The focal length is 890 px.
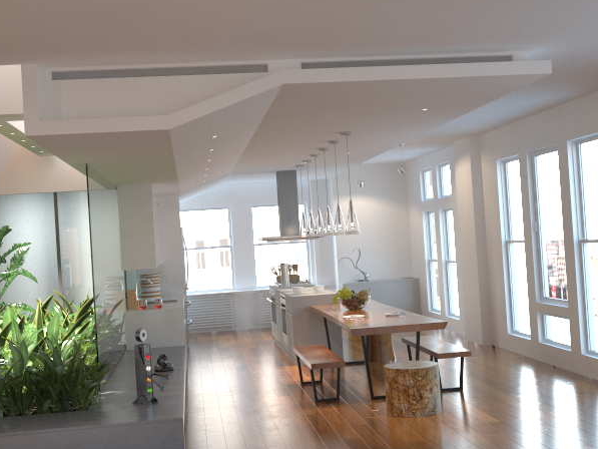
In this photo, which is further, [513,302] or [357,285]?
[357,285]

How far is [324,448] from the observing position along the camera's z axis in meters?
6.46

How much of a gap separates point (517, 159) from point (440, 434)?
4712mm

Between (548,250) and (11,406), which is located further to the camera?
(548,250)

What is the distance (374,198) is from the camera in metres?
15.3

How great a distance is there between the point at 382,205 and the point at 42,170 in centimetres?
643

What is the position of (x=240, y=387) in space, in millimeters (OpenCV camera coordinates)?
(-612, 1717, 9387)

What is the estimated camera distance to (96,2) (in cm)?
420

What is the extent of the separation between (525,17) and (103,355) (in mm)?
4681

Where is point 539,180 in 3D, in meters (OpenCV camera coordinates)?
(2.66, -0.48, 9.78)

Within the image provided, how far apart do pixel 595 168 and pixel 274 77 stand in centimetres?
415

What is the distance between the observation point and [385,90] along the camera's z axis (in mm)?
6194

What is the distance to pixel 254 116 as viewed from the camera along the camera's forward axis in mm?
6863

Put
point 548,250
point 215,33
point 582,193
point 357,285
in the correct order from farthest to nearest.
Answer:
point 357,285 → point 548,250 → point 582,193 → point 215,33

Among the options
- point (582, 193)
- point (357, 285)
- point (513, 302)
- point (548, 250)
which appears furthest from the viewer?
point (357, 285)

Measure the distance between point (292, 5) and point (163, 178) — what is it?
17.9 ft

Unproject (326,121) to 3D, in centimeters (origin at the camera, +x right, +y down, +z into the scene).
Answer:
(23, -89, 769)

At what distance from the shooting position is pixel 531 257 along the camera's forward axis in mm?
9946

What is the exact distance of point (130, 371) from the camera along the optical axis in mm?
8466

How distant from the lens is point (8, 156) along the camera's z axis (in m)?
10.7

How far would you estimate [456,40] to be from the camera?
554 cm

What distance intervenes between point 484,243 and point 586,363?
9.90 feet

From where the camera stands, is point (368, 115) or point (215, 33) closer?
point (215, 33)
